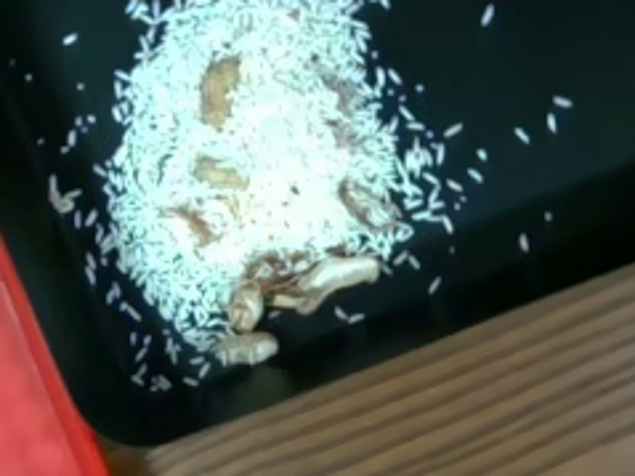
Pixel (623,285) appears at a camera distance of 323 mm.
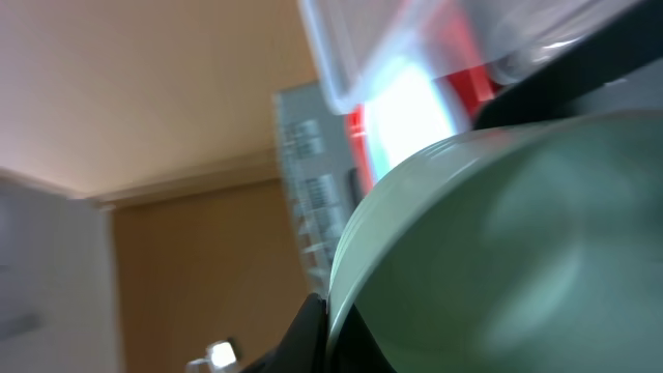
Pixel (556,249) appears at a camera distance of 126 mm.
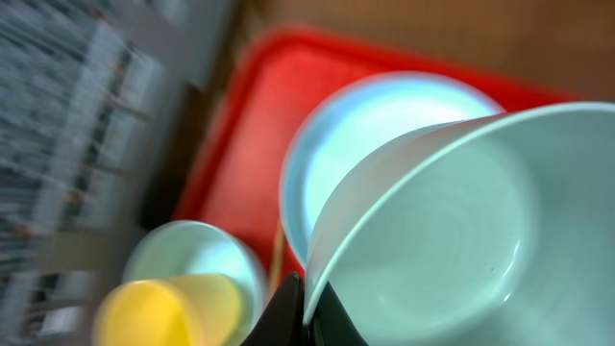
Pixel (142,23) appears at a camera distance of 244 mm.
